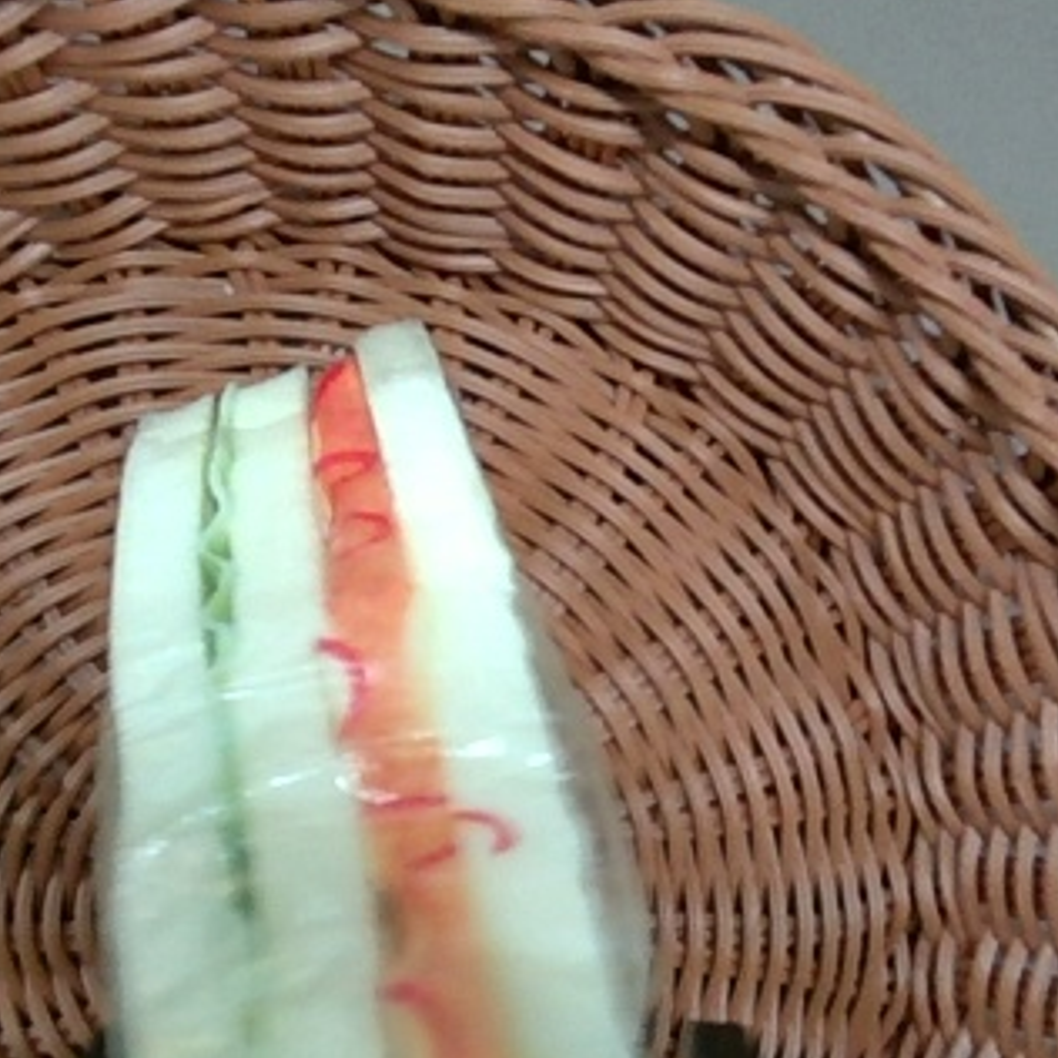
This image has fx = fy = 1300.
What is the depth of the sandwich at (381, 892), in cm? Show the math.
True span ≈ 5.6 cm
Edges: (106, 906), (635, 880)
Apparent span = √((635 - 106)² + (906 - 880)²) = 530 px
Depth = focal length · true span / apparent span = 1300 · 5.6 / 530 = 13.7 cm
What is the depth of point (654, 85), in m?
0.171
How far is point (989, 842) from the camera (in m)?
0.213
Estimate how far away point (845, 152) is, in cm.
17.4
